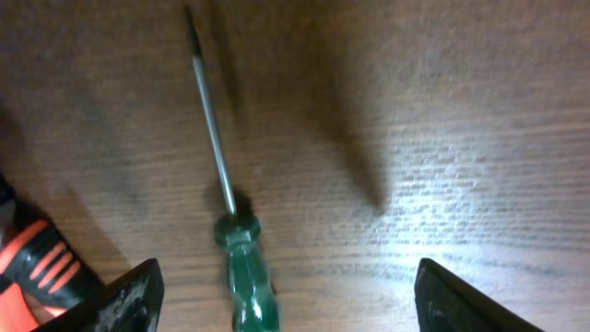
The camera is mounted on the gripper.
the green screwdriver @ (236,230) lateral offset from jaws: Left by 1.9 cm.
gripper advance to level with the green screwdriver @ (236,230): 1.3 cm.
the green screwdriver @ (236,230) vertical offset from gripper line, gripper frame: Up by 0.8 cm.
